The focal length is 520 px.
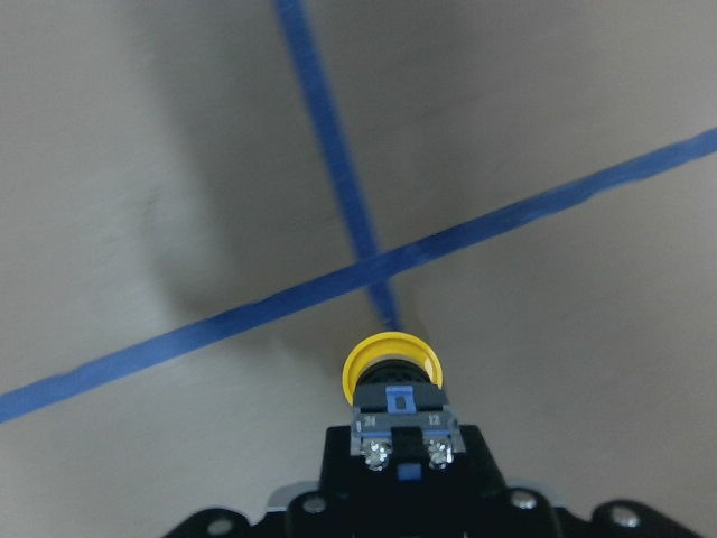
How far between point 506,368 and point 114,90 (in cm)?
19.0

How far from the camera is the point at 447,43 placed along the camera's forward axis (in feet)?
0.653

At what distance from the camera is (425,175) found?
207 mm

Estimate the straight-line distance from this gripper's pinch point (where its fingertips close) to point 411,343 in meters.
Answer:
0.055

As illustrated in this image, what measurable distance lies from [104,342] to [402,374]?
4.40 inches

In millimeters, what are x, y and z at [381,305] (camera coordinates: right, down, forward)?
(8, 14, 213)

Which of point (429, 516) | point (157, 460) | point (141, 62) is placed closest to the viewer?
point (429, 516)

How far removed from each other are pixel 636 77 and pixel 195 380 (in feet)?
0.716

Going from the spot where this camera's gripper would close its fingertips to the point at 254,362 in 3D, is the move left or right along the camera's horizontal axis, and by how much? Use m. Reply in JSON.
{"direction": "left", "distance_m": 0.055}

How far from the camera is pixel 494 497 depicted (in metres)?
0.116

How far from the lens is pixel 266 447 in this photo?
0.213 meters

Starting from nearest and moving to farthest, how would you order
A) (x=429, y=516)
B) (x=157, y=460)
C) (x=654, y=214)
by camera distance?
(x=429, y=516)
(x=157, y=460)
(x=654, y=214)

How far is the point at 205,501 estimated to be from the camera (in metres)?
0.212

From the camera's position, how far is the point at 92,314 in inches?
7.56

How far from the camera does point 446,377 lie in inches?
8.81

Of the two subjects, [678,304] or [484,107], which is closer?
[484,107]

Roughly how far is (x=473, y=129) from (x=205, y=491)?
0.182 m

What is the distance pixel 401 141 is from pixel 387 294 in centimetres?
6.1

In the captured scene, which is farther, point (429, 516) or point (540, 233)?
point (540, 233)

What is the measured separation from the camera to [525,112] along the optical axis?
21.0 cm

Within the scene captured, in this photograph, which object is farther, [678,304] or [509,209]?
[678,304]

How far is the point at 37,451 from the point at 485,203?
0.199 meters

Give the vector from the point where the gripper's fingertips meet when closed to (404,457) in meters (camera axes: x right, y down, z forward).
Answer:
(-0.001, -0.009, -0.026)

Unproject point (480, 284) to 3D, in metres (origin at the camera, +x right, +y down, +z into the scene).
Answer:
(0.050, 0.005, 0.219)

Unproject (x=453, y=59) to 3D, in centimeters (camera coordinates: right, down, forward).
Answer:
(3.5, -8.2, 20.1)

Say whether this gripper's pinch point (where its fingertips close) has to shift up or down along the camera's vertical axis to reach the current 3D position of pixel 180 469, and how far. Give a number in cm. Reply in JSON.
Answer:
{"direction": "down", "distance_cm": 2.2}

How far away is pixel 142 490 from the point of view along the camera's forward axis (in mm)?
206
